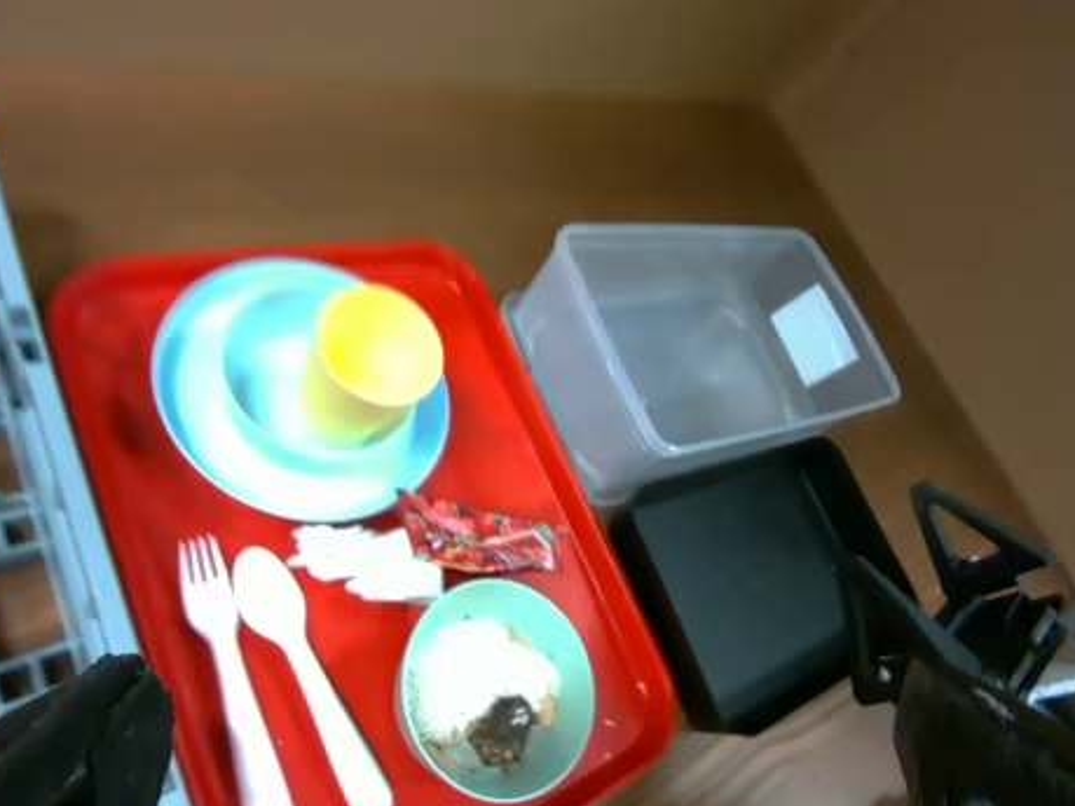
front-most of the bowl at (502, 600), the white plastic utensil handle at (254, 746): the white plastic utensil handle
the bowl at (502, 600) width estimate: 12.0 cm
the light blue plate at (237, 324) distance to camera: 44.4 cm
